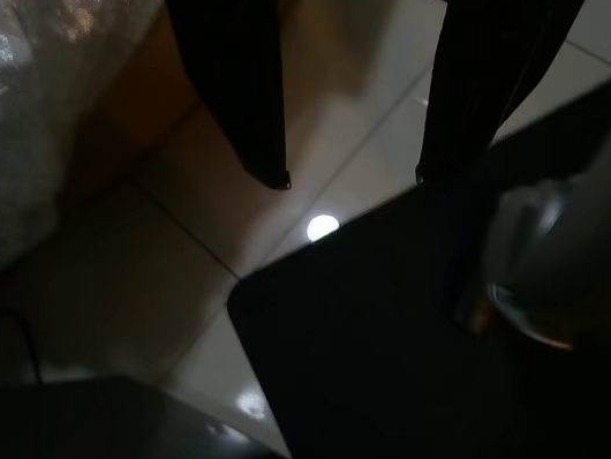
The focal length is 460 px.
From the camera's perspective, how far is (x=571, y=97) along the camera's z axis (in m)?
0.633

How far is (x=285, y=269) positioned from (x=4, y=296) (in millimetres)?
519

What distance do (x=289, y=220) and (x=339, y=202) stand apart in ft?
0.260

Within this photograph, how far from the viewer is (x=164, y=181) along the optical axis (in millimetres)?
754

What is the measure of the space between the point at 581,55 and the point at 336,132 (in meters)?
0.368

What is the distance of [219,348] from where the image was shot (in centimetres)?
68.0

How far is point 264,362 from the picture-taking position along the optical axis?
0.654 metres

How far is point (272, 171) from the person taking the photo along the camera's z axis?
9.8cm

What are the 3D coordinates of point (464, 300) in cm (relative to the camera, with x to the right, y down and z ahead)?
(21.0, 9.4, 59.9)

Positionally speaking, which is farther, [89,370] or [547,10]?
[89,370]

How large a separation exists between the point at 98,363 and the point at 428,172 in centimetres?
75.6

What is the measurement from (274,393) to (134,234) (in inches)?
13.50

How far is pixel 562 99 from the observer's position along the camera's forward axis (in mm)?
635

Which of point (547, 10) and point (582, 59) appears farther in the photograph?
point (582, 59)

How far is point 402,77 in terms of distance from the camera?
695 millimetres

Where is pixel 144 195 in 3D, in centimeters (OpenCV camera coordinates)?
(-26.7, -5.6, 76.1)

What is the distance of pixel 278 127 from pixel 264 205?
1.994 ft

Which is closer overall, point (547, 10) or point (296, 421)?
point (547, 10)

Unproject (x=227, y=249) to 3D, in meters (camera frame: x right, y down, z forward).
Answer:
(-0.118, 0.031, 0.693)

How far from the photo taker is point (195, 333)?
2.196 feet

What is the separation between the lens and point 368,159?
677 millimetres
